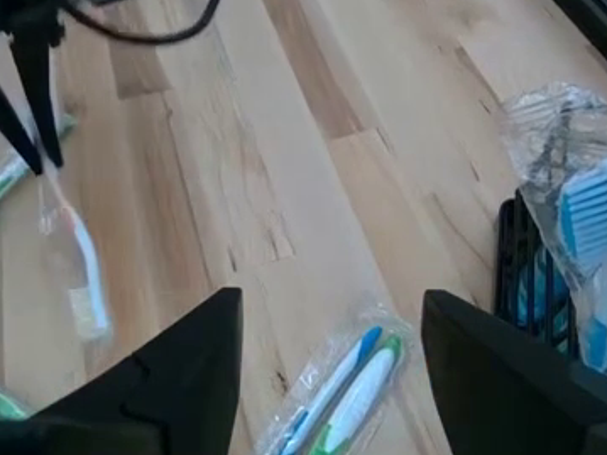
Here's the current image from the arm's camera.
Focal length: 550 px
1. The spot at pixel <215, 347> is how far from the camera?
approx. 3.2 inches
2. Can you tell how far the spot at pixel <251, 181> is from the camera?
approx. 14.2 inches
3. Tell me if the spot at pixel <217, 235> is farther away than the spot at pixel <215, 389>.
yes
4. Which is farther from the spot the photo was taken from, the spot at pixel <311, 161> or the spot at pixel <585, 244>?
the spot at pixel <311, 161>
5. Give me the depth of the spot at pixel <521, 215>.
approx. 12.7 inches
